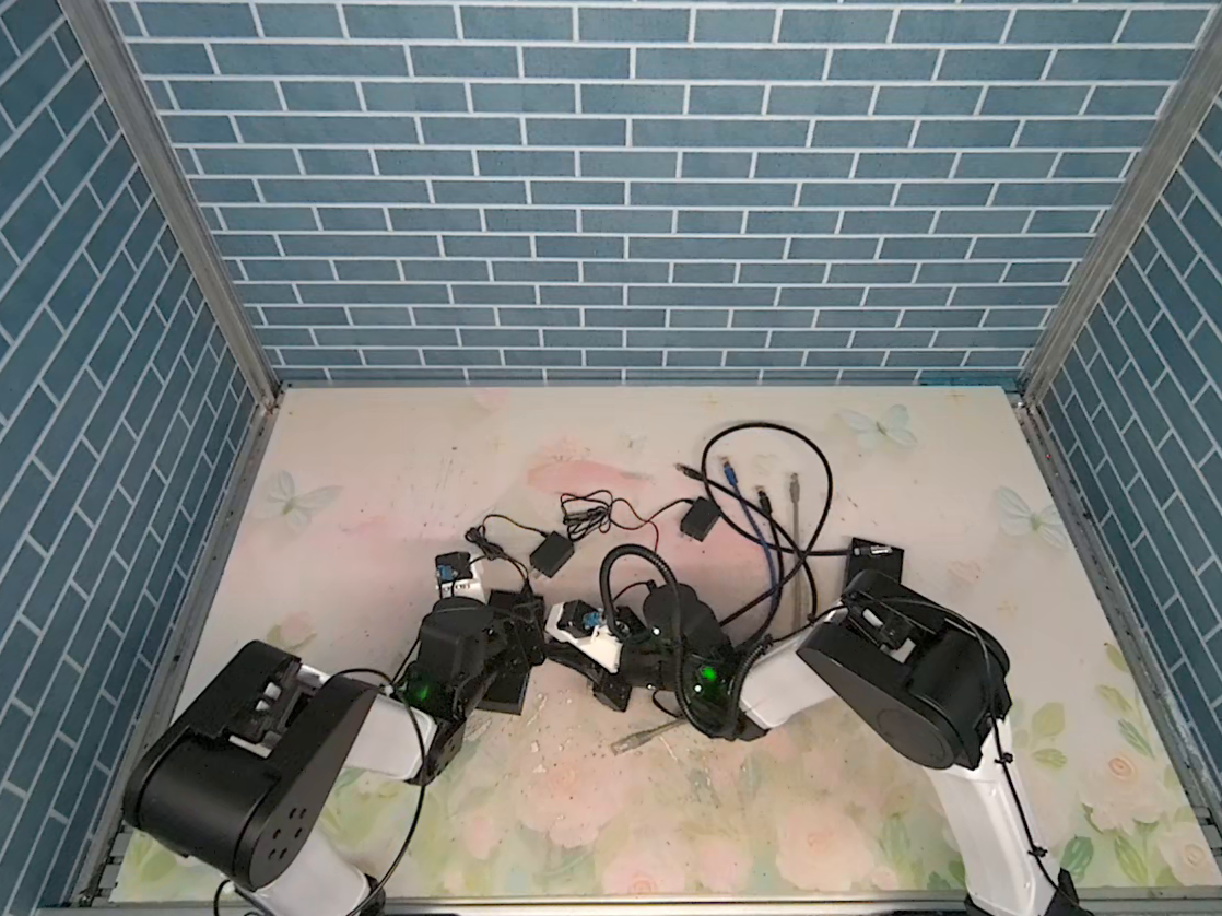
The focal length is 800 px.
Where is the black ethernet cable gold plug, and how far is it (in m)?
(704, 479), 1.114 m
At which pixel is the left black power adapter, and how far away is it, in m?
(555, 552), 1.030 m
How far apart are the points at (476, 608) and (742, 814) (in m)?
0.36
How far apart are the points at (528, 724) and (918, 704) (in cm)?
48.8
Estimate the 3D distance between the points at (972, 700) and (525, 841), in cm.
48.8
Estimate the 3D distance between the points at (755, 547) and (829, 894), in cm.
40.9
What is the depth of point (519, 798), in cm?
85.2
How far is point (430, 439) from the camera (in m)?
1.18
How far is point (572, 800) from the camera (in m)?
0.85
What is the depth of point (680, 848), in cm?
82.2
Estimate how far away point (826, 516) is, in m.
1.04
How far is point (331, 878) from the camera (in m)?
0.61
